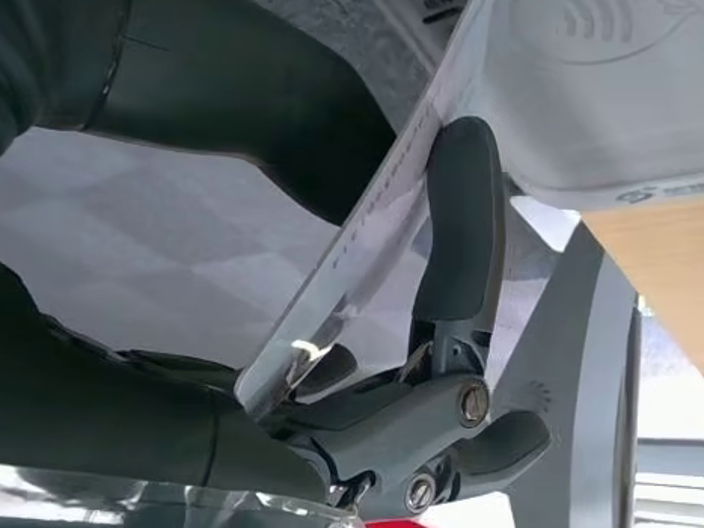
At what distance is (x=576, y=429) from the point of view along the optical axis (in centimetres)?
117.8

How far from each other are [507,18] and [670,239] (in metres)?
0.145

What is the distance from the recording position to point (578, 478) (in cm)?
114.7

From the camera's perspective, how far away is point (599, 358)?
49.90 inches

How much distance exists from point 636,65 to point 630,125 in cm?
1.8

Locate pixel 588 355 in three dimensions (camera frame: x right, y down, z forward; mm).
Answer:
(470, 181, 1245)

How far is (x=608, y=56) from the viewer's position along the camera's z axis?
12.3 centimetres

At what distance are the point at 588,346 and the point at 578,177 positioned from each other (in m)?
1.181

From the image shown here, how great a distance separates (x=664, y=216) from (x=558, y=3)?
130 millimetres

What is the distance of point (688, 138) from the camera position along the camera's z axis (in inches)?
5.39

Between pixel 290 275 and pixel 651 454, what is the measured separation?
2.037 metres

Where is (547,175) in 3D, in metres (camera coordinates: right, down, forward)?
(0.051, -0.023, 0.162)

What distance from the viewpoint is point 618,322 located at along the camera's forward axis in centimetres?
134.2

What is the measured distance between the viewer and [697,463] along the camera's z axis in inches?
114.85

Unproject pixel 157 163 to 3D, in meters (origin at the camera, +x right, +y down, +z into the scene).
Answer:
(-0.555, -0.291, 1.940)

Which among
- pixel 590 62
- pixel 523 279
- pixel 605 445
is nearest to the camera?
pixel 590 62

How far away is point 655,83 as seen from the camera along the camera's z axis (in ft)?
0.412

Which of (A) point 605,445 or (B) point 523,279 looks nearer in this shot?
(A) point 605,445

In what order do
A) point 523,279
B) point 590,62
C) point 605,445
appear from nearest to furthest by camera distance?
point 590,62 → point 605,445 → point 523,279

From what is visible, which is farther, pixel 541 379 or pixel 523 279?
pixel 523 279

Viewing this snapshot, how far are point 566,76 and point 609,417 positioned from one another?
4.218ft

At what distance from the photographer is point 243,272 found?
2.455m
